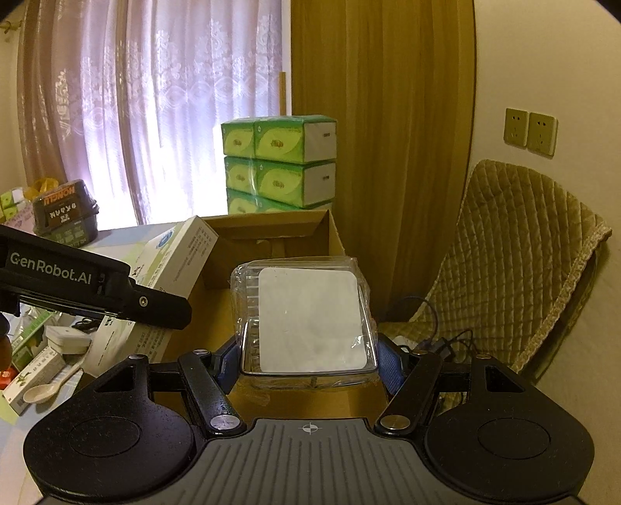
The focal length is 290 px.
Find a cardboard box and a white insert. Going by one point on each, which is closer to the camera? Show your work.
Cardboard box: pixel (171, 262), depth ≈ 16.1 cm
White insert: pixel (309, 311), depth ≈ 13.0 cm
Depths: 13.0 < 16.1
Closer to the camera: white insert
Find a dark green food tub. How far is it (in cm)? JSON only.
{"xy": [65, 213], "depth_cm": 54.4}
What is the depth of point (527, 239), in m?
0.46
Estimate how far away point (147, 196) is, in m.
1.46
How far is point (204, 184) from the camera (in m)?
1.52
